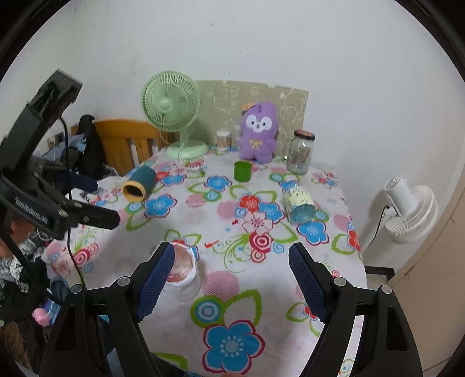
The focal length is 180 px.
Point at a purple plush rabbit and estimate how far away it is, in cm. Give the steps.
Location: (259, 123)
Edges: (241, 131), (276, 133)
Span in the image = sqrt((276 - 241)**2 + (133 - 131)**2) = 35 px
Real span ~ 12.5 cm
Distance from the camera = focal length * real span / span in the image = 180 * 12.5 / 35 = 64.3 cm
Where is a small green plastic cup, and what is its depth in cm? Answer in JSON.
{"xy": [243, 168], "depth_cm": 49.8}
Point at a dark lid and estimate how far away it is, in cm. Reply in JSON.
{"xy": [302, 134], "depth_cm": 51.0}
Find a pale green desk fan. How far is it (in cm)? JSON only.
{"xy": [170, 101], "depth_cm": 47.8}
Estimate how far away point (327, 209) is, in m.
0.44
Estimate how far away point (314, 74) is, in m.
0.48
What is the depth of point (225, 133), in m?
0.68
